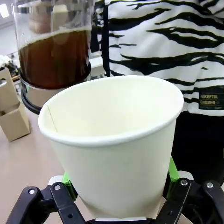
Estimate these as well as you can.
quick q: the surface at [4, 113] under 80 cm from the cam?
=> Yes
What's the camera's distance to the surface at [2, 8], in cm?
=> I'd estimate 298.2 cm.
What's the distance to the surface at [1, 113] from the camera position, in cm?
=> That's 52.6 cm.
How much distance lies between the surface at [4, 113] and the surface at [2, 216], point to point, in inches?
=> approx 16.5 in
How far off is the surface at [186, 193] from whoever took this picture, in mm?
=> Close to 84 mm.
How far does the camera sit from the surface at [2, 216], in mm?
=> It's roughly 229 mm from the lens.
